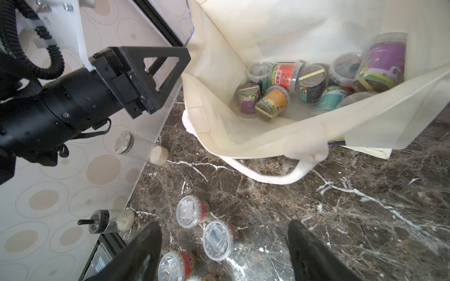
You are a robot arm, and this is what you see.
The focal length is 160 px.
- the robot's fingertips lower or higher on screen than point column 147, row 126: lower
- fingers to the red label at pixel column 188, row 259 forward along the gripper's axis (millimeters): 156
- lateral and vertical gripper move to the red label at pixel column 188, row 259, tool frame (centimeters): 8.8 left / 32.2 down
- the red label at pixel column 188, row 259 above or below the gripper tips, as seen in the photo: below
